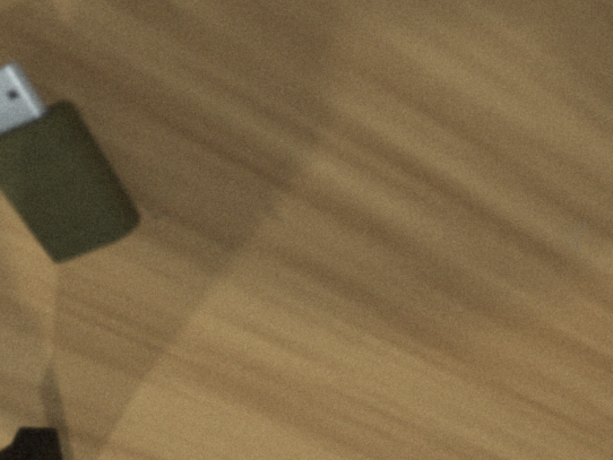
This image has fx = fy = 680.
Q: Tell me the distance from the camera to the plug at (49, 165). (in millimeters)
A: The depth of the plug at (49, 165) is 85 mm.
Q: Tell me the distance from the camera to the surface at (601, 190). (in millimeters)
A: The depth of the surface at (601, 190) is 97 mm.
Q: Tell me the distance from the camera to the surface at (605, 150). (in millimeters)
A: The depth of the surface at (605, 150) is 94 mm.
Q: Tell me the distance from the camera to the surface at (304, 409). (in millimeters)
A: The depth of the surface at (304, 409) is 116 mm.
